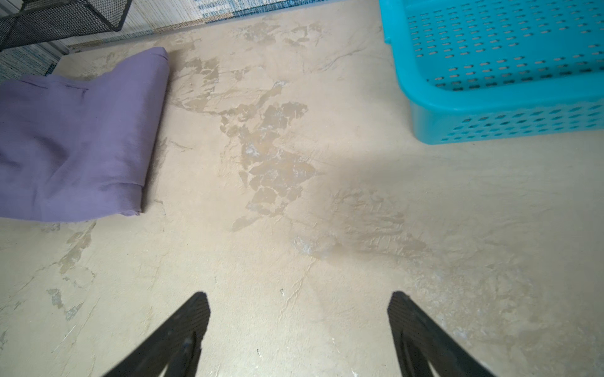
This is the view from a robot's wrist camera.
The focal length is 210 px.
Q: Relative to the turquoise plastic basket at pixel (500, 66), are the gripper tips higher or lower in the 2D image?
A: In the 2D image, the gripper tips appear lower than the turquoise plastic basket at pixel (500, 66).
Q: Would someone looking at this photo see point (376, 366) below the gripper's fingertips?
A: Yes.
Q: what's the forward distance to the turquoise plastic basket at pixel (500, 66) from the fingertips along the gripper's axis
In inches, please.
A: 8 in forward.
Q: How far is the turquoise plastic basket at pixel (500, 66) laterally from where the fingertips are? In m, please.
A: Something like 0.21 m to the right.
